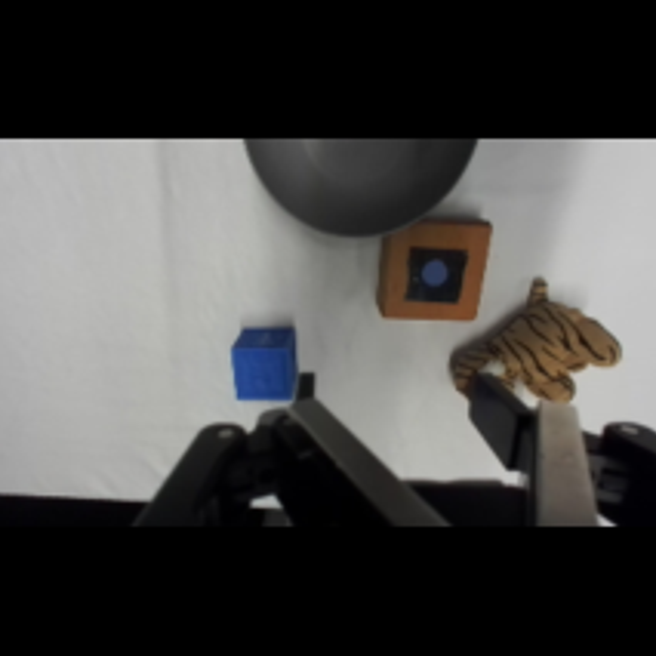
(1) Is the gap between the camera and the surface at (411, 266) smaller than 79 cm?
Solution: yes
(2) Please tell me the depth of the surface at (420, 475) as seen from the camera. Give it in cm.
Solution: around 46.2 cm
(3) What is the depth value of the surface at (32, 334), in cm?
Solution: around 40.6 cm
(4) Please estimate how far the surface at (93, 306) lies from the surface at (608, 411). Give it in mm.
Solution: around 582 mm
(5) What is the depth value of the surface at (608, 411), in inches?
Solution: around 16.8 in
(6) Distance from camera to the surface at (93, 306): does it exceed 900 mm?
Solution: no
